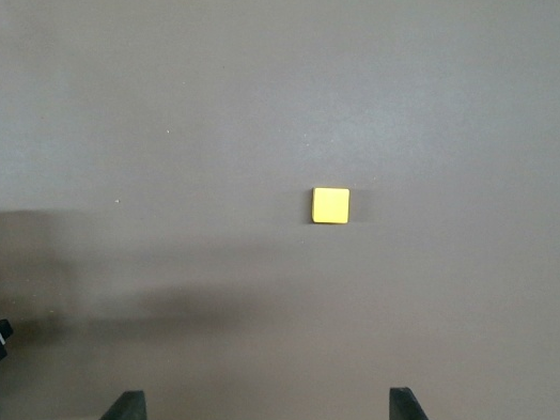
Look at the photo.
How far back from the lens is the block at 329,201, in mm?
614 millimetres

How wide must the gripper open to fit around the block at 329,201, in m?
0.054 metres

